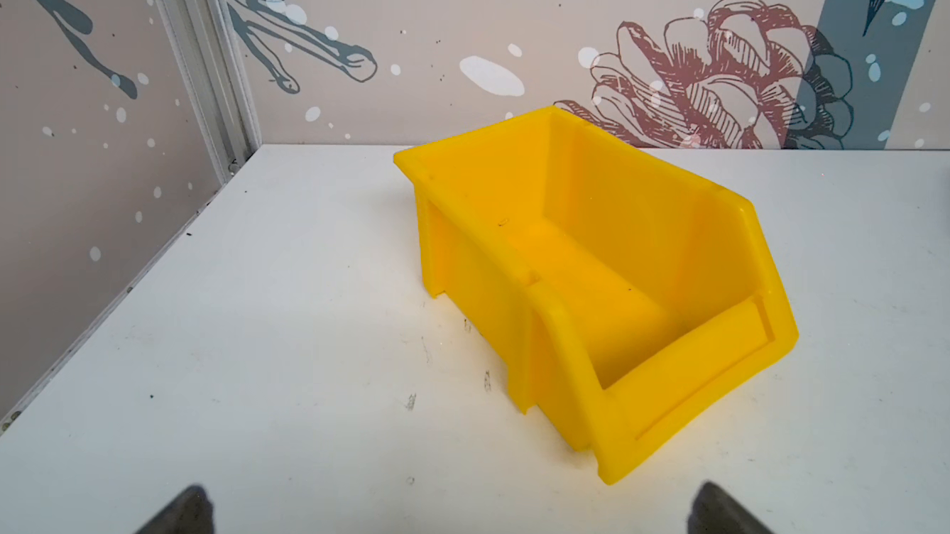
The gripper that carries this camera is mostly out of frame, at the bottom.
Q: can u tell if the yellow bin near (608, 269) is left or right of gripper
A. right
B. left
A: A
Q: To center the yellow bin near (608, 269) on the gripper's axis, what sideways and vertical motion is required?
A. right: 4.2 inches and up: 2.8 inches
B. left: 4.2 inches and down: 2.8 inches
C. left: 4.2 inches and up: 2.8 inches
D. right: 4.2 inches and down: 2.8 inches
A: D
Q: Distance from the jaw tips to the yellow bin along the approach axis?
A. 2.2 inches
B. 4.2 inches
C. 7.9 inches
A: C
